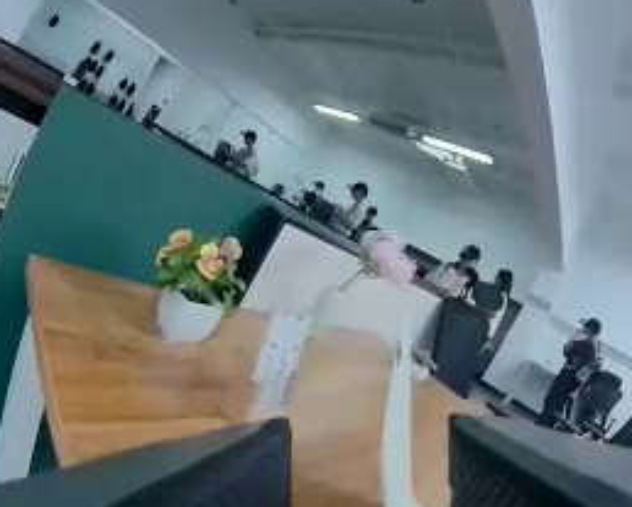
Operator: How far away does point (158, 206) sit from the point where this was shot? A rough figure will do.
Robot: 61 cm
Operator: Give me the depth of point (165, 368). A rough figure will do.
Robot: 43 cm
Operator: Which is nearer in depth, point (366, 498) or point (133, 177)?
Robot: point (366, 498)
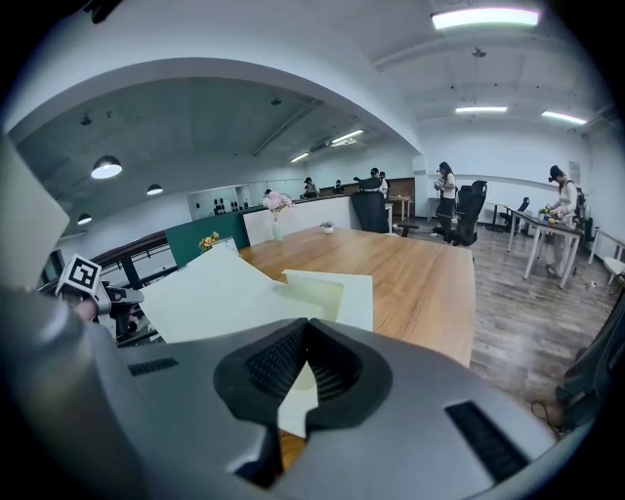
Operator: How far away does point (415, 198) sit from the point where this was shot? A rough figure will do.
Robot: 399 cm
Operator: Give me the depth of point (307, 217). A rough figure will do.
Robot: 109 cm
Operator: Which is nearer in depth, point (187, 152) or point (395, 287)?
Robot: point (395, 287)
